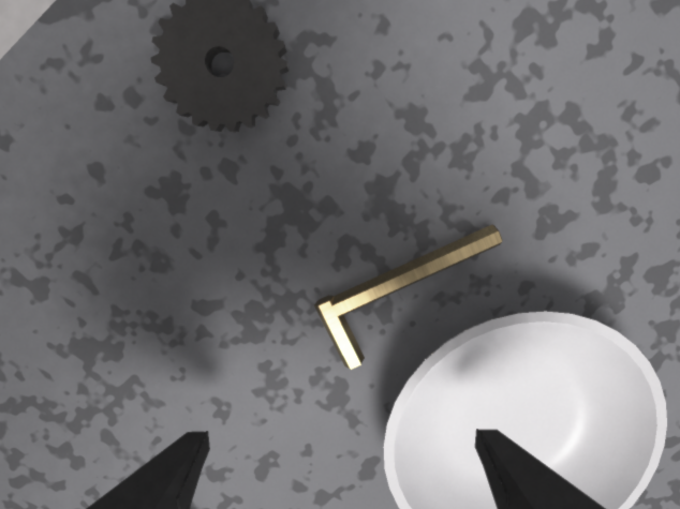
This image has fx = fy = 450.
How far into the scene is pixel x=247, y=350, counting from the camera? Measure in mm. Maybe 142mm.
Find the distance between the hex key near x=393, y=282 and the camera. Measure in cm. Looks like 13.3cm.
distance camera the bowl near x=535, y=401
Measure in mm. 146mm from the camera.
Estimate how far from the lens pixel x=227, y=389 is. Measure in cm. That's 14.5cm.
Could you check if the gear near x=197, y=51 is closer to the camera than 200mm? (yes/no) Yes.
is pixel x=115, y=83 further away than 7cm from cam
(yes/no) Yes.
